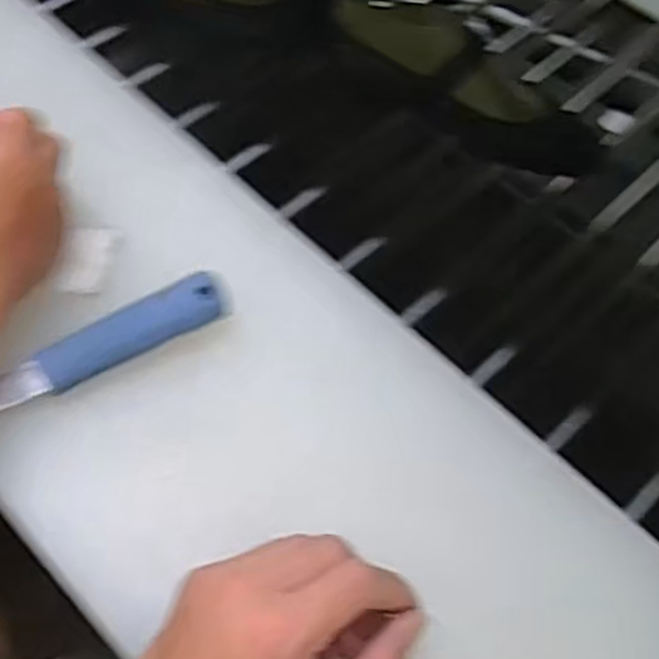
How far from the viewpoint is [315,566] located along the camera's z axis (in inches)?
14.95

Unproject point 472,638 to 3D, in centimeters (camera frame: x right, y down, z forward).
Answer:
(8.2, 17.6, 48.5)

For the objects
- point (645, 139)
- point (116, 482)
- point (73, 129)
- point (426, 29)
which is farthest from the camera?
point (645, 139)

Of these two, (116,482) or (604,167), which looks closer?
(116,482)

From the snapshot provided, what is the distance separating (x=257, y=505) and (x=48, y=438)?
0.123m

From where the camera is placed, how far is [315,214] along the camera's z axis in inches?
37.57

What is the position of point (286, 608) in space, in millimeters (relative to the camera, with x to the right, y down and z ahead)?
(-18, 117, 356)

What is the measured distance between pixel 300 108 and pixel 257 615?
0.666 m

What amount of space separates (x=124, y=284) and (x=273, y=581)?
0.236 meters

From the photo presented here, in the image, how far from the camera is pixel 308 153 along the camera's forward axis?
93.3 centimetres

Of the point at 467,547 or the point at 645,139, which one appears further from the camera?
the point at 645,139

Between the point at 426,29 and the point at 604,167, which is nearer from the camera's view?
the point at 426,29

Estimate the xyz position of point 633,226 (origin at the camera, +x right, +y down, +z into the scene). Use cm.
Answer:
(32.8, -11.1, 91.5)

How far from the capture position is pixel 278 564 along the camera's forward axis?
38.4 cm

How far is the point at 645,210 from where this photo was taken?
0.914m

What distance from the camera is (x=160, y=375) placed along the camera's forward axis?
0.508 m

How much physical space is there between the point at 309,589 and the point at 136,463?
0.158m

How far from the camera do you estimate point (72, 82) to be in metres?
0.631

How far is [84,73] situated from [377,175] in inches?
15.05

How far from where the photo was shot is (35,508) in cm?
44.7

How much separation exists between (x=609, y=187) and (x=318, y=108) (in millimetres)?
326

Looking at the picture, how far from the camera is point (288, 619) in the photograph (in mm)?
350

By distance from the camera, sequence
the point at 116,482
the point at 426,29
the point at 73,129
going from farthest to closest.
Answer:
the point at 426,29 → the point at 73,129 → the point at 116,482
